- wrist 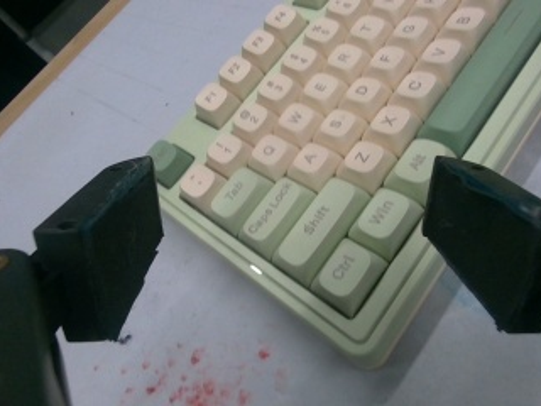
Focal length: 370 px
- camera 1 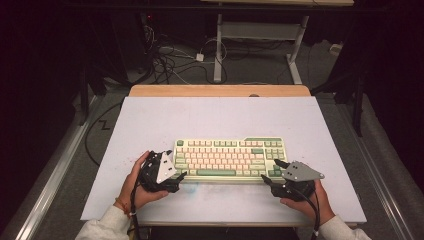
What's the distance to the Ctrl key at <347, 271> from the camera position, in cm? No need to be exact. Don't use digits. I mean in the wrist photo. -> Twelve centimetres
